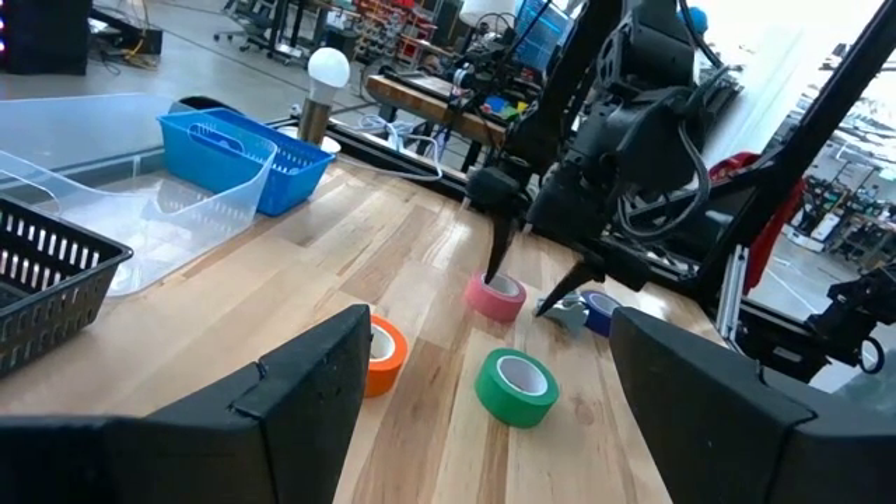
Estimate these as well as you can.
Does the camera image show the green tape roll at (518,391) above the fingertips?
No.

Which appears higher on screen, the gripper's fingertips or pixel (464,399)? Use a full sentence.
In the image, the gripper's fingertips appear higher than pixel (464,399).

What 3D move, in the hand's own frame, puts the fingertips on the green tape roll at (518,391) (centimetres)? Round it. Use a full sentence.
In the gripper's frame, the offset from the fingertips to the green tape roll at (518,391) is 4 cm right, 16 cm down and 19 cm forward.

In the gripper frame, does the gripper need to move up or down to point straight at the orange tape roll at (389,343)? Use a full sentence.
To aim directly at the orange tape roll at (389,343), the end effector must shift, in its own frame, down.

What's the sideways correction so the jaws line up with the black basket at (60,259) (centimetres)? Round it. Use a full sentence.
The side offset from the fingertips to the black basket at (60,259) works out to 24 cm left.

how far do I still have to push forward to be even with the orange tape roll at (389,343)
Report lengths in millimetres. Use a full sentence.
The fingertips would come level with the orange tape roll at (389,343) after a forward move of 196 mm.

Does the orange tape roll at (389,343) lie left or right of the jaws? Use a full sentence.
With respect to the fingers, the orange tape roll at (389,343) is located on the left.

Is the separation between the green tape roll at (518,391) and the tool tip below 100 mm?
no

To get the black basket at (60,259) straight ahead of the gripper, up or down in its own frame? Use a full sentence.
For pointing at the black basket at (60,259), the required vertical shift in the gripper's frame is down.

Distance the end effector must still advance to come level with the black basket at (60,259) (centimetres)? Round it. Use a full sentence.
The fingertips would come level with the black basket at (60,259) after a forward move of 15 cm.

